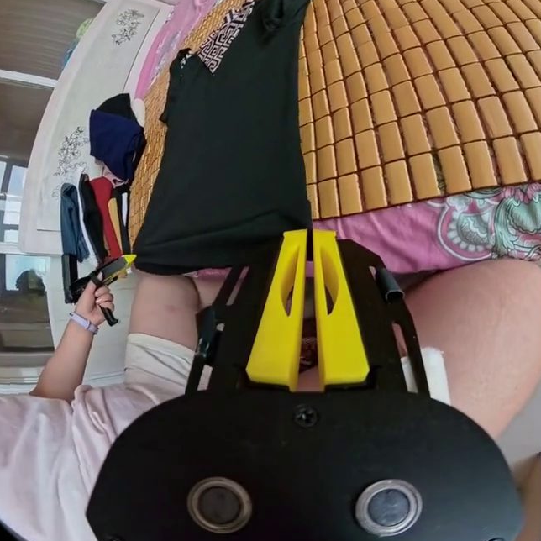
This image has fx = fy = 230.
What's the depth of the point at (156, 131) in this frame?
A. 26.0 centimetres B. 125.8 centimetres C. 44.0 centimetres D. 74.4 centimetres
D. 74.4 centimetres
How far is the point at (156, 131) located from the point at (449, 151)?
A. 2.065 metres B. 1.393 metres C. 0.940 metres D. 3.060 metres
C. 0.940 metres
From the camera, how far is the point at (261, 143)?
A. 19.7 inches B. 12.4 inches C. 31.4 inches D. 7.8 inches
B. 12.4 inches
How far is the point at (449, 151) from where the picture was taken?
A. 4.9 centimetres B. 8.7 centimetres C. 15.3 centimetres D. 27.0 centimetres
C. 15.3 centimetres
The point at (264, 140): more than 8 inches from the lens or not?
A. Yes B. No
A. Yes
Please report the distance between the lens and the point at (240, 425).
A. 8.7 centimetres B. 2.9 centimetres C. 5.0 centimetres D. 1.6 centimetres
C. 5.0 centimetres
